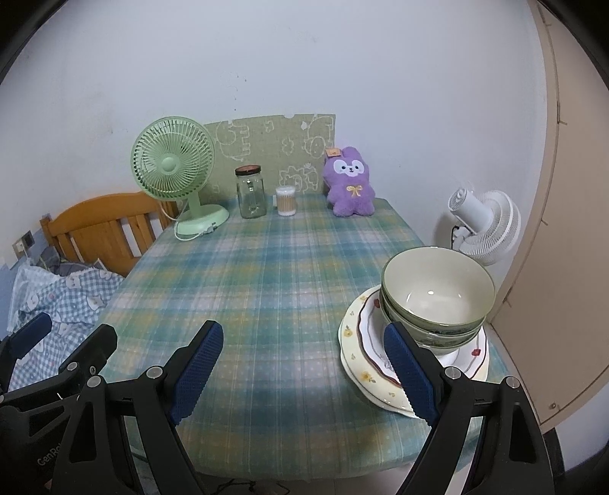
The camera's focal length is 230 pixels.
How far away from the viewer does pixel (241,361) sit? Answer: roughly 28 cm
Pixel (128,317) or the nested bowls at pixel (438,301): which one is farther away from the camera? Answer: pixel (128,317)
Distance from camera to pixel (330,328): does it exceed 20 cm? (Y/N) Answer: Y
Can you tell me which is farther away, pixel (483,214) or pixel (316,262)? Answer: pixel (483,214)
Depth reading at pixel (216,264)? Answer: roughly 47 cm
Please compute the straight-line distance between pixel (329,143) and the nested bowls at pixel (438,301). Answer: roughly 59 cm
Need depth of pixel (329,143) from the camera. Answer: roughly 66 cm
